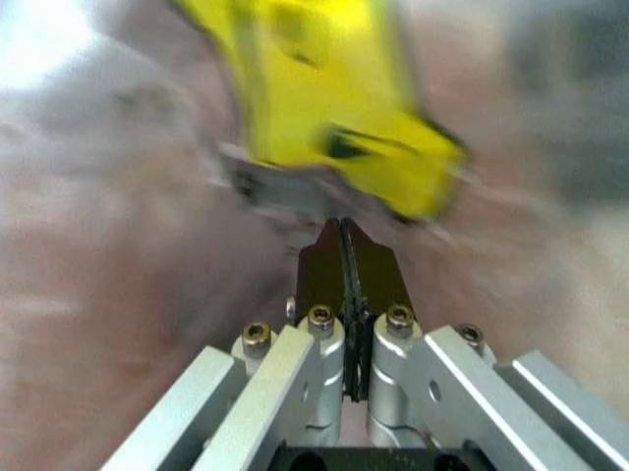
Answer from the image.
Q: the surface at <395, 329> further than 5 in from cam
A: no
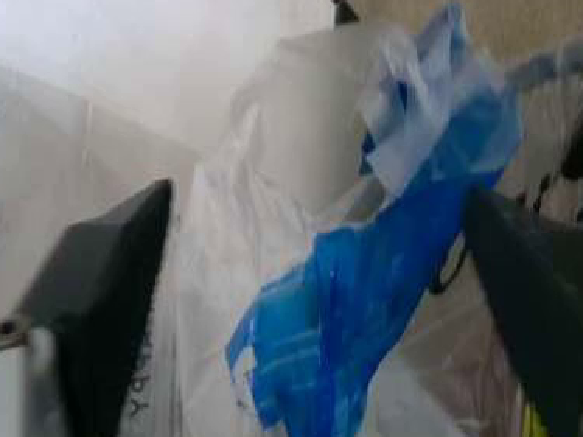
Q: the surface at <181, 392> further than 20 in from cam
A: no
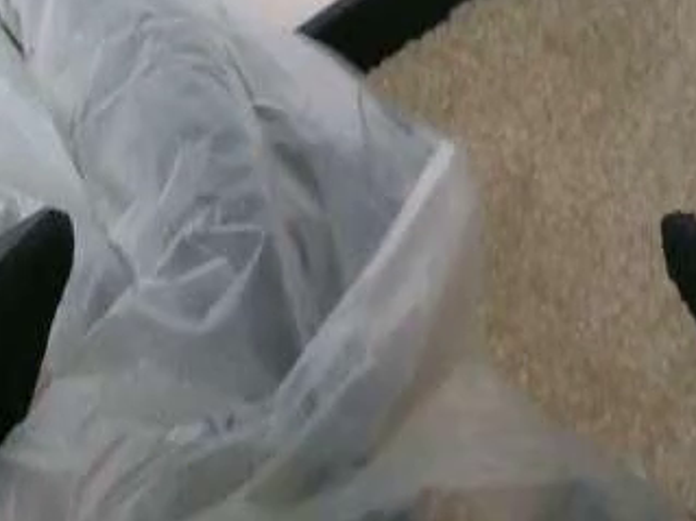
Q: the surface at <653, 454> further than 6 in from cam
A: yes
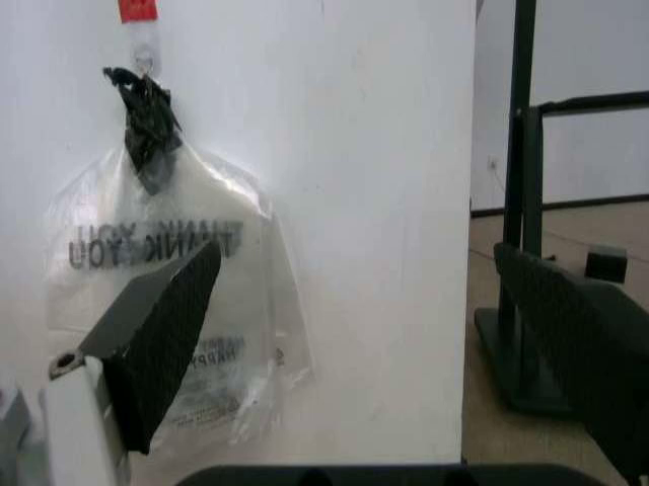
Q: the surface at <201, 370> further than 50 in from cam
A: no
